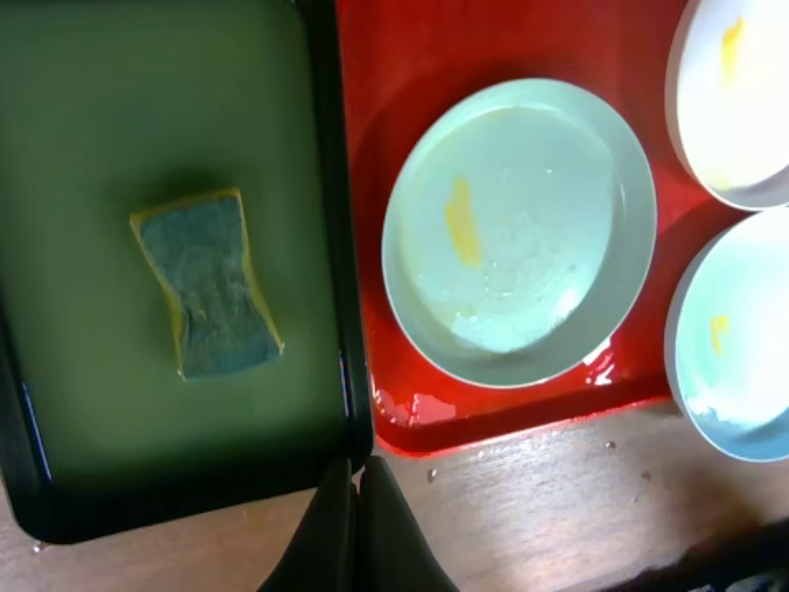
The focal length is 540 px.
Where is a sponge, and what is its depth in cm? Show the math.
Pixel: (191, 235)
Endpoints: (182, 199), (231, 371)
Size in the image = sqrt((231 - 182)^2 + (371 - 199)^2) = 179 px
Physical size ≈ 9.3 cm
Depth = focal length * physical size / size in the image = 540 * 9.3 / 179 = 28.1 cm
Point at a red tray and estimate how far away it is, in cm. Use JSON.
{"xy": [429, 50], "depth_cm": 29.9}
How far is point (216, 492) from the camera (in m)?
0.305
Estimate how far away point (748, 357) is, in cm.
40.3
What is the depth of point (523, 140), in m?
0.325
